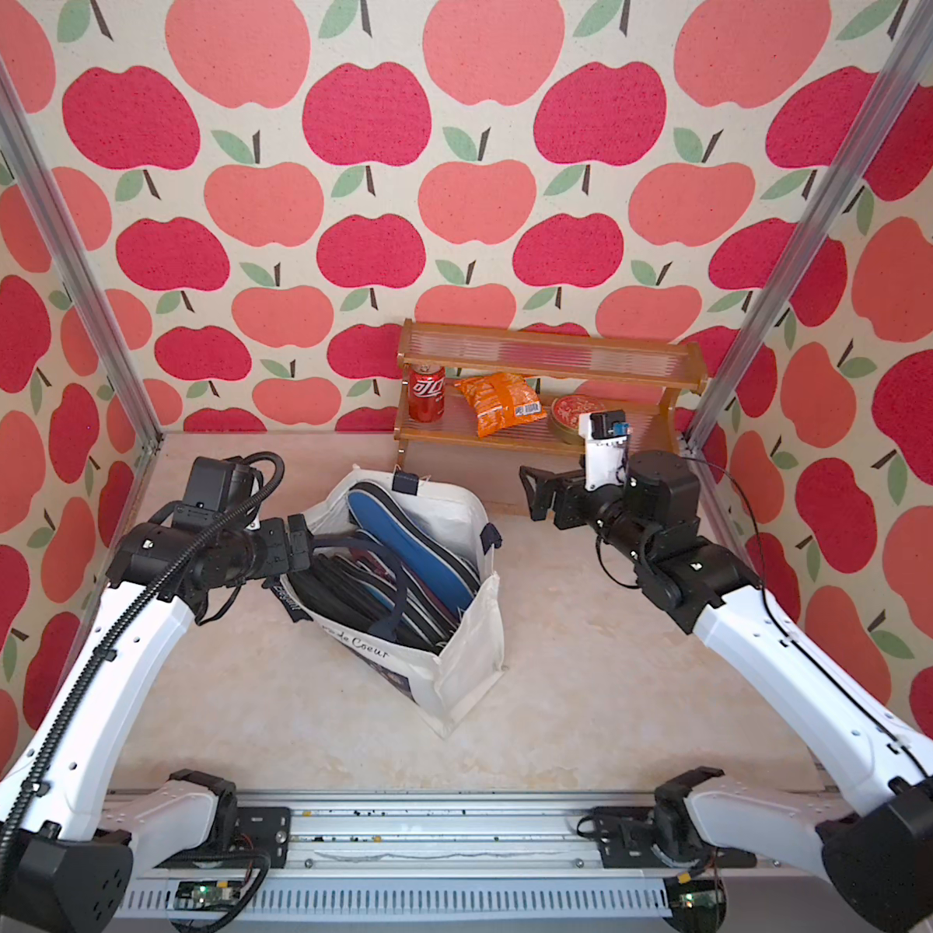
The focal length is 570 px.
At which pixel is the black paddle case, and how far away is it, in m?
(347, 596), 0.789 m
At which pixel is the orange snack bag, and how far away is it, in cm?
(500, 402), 100.6 cm
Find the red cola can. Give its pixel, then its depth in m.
(426, 381), 0.960 m
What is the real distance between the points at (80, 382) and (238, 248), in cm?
36.4
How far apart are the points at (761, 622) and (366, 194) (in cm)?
79.8
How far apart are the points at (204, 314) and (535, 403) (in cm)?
62.6
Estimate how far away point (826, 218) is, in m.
0.88
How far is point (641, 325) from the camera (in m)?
1.07
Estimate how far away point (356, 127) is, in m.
0.83
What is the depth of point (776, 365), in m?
1.02
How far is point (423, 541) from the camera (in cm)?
80.2
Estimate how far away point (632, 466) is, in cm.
57.8
